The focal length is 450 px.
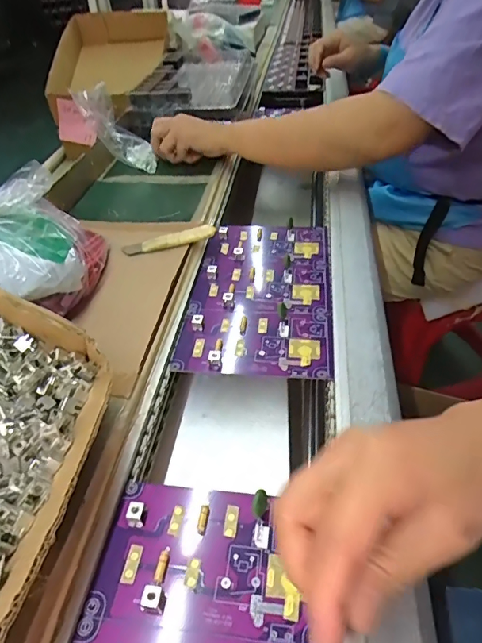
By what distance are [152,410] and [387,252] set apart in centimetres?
63.8

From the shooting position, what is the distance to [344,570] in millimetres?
177

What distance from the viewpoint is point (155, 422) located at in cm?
36.4

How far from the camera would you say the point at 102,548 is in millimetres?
284

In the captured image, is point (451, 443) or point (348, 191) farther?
point (348, 191)

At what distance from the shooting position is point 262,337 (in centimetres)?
42.2

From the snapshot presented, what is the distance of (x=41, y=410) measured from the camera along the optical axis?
1.007 feet

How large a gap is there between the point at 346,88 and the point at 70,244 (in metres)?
0.848

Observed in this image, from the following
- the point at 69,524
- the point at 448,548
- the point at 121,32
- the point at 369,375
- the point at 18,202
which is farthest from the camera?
the point at 121,32

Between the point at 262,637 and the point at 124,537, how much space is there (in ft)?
0.336

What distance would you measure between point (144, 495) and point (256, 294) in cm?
23.9

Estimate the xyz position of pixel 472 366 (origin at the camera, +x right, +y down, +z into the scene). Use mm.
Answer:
(606, 118, 1177)

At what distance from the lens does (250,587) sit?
0.864ft

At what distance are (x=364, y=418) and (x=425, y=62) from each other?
0.441m

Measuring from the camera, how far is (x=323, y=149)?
61.0 cm

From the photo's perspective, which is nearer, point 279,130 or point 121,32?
point 279,130

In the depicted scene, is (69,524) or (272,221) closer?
(69,524)

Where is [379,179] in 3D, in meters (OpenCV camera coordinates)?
(0.260, -0.267, 0.841)

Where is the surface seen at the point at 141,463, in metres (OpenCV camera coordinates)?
(-0.074, 0.107, 0.336)

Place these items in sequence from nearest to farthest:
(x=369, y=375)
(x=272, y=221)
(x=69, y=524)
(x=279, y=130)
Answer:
(x=69, y=524)
(x=369, y=375)
(x=279, y=130)
(x=272, y=221)

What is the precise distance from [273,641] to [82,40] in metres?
1.481

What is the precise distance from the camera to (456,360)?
1.182m

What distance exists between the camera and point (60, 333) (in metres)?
0.329
